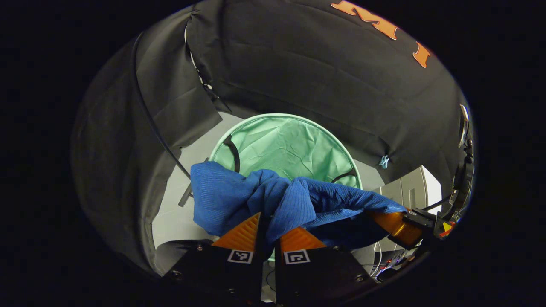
**Question:** What's the 3D distance point column 199, row 221 to point column 322, row 87 in mm? Tell me briefly.
**Answer:** Looks like 757 millimeters.

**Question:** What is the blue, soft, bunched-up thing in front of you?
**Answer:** A piece of blue fabric

**Question:** Tell me if point column 250, row 111 is beyond 2000 millimeters from the camera. True or false?
**Answer:** False

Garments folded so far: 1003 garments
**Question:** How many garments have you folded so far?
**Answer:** 1003 garments

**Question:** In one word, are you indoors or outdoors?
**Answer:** Indoors

**Question:** In this image, which is closer: the spot near column 186, row 198 or the round mint-green laundry hamper near column 290, row 145? Answer in a sentence.
**Answer:** The round mint-green laundry hamper sits closer.

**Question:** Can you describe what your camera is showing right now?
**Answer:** My gripper's black and orange fingers are at a bunched-up blue cloth in front of a round mint-green fabric hamper, with dark cloth hanging around the area.

